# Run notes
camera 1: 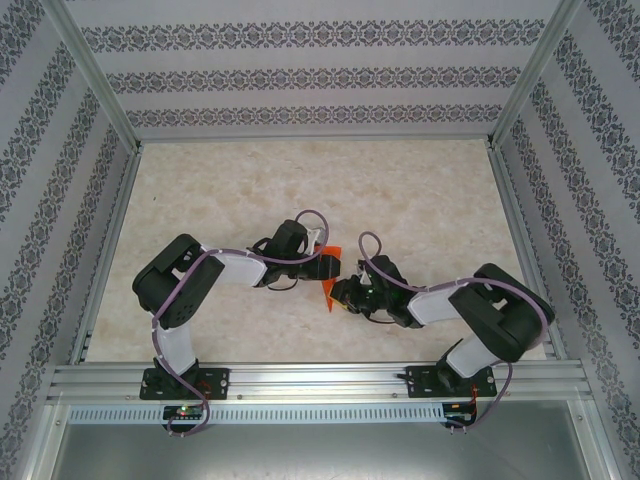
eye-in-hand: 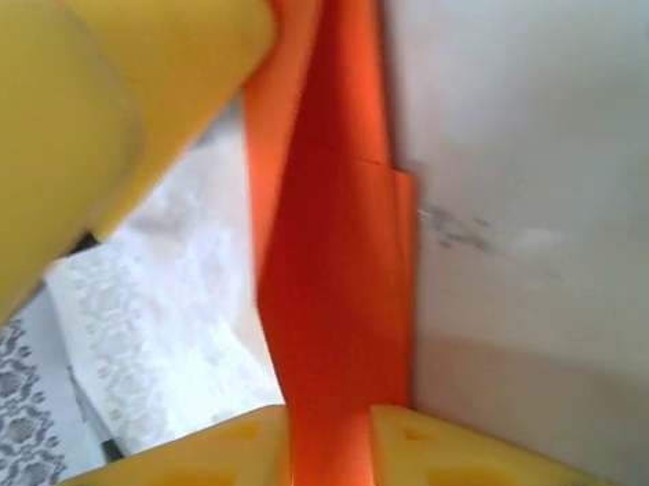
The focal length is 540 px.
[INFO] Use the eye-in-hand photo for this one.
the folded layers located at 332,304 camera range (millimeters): 94
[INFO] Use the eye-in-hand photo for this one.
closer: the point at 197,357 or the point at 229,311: point at 229,311
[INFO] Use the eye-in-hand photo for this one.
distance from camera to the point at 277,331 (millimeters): 107
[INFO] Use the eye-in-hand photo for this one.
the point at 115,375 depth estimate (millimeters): 354
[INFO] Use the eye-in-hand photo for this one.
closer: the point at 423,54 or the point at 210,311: point at 423,54
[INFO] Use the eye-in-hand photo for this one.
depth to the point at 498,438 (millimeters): 78
